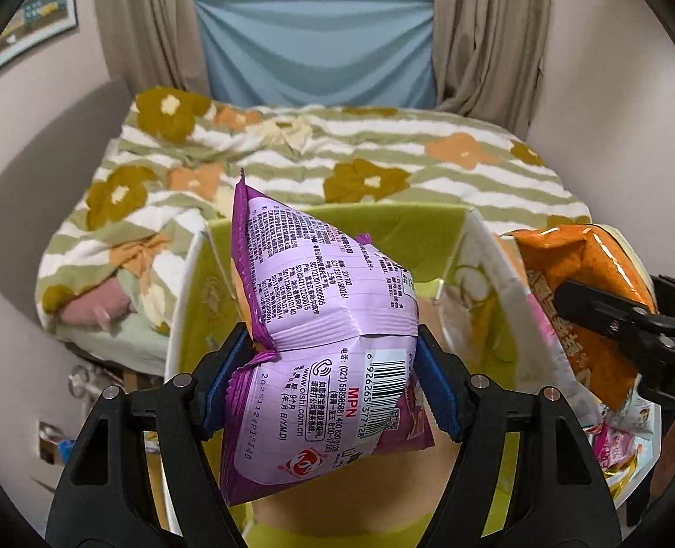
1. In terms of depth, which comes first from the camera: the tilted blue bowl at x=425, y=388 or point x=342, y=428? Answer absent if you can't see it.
absent
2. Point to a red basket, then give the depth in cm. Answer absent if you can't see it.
absent
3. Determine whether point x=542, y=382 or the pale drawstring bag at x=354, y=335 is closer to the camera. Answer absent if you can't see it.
absent
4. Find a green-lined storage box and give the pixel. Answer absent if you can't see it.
x=413, y=227
